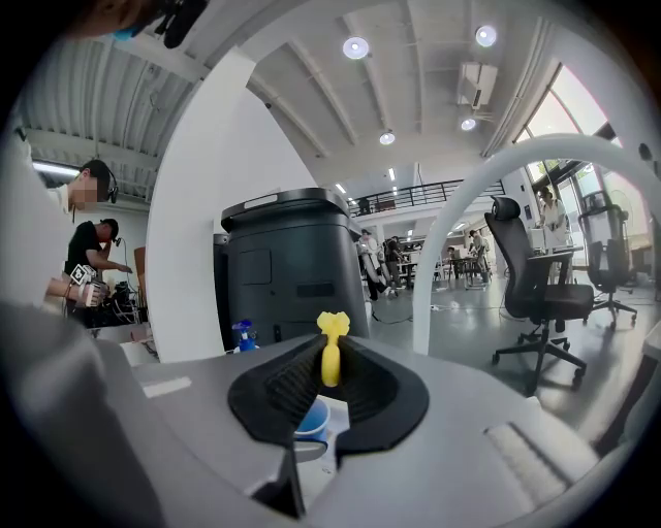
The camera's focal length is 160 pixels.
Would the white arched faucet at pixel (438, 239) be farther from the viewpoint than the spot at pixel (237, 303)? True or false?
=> false
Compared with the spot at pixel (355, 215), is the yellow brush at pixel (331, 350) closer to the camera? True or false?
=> true
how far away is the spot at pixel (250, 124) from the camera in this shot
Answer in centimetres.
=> 152.6 centimetres
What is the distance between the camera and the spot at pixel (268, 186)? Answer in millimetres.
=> 1843 millimetres
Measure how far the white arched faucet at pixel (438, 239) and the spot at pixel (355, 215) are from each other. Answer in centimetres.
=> 570.1 centimetres
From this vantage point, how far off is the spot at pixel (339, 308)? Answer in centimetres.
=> 47.4 centimetres
